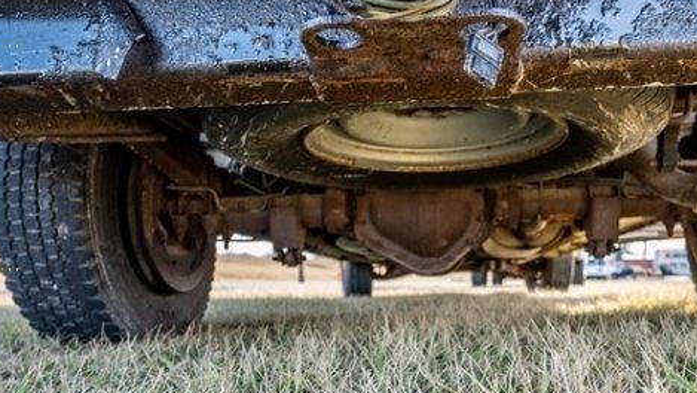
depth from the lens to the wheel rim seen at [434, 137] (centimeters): 124
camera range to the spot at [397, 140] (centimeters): 124
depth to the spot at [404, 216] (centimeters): 146
